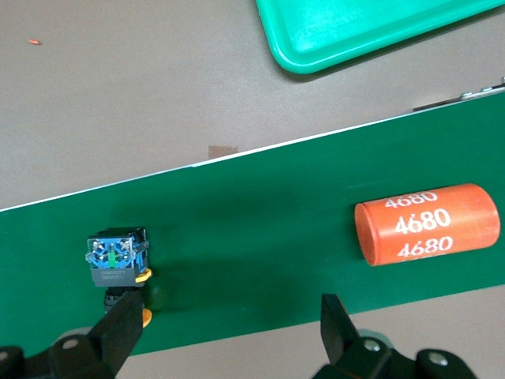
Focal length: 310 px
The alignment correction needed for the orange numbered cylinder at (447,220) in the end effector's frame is 14.2cm right and 3.5cm up.
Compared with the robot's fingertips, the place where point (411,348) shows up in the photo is lower.
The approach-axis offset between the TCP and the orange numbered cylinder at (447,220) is 4.4cm.
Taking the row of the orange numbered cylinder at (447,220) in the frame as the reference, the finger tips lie below it.
